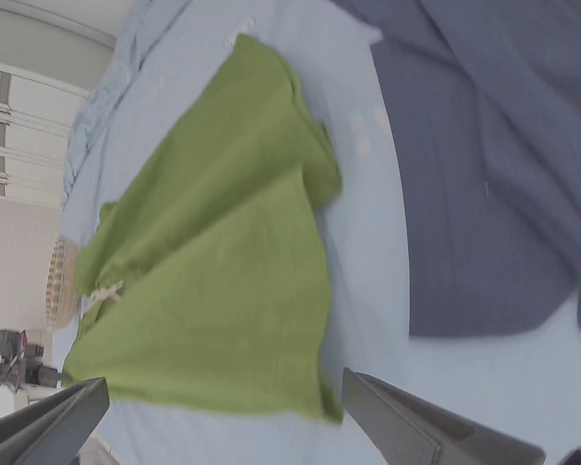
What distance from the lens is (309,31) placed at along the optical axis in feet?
0.682

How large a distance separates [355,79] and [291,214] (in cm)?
11.0

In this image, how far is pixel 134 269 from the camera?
9.79 inches

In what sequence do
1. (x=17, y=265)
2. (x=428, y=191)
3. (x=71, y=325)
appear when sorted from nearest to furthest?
(x=428, y=191), (x=71, y=325), (x=17, y=265)

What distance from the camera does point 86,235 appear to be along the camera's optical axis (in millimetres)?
534

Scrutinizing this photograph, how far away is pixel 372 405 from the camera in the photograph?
0.072 meters

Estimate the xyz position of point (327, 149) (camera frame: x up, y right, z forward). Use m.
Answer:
(0.051, 0.024, 0.159)

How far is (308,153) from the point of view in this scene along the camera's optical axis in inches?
6.21

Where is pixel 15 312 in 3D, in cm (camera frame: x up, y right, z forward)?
(-89.3, -311.7, 173.3)

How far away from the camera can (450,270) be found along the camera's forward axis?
0.120m

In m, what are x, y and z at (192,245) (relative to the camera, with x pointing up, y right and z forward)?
(-0.009, -0.073, 0.181)

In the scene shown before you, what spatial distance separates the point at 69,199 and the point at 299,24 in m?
1.277

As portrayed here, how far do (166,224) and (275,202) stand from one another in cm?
10.7

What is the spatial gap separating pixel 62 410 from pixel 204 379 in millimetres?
132

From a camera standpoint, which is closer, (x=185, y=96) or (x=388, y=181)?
(x=388, y=181)

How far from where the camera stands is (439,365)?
11.3cm

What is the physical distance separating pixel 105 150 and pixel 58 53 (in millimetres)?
1113

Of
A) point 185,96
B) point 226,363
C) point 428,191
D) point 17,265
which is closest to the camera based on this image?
point 428,191

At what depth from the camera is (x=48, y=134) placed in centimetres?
109.2

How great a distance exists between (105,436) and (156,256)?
41.5 centimetres

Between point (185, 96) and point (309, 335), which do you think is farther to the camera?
point (185, 96)

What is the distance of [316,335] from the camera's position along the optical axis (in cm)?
14.2

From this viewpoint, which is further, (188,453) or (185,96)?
(185,96)
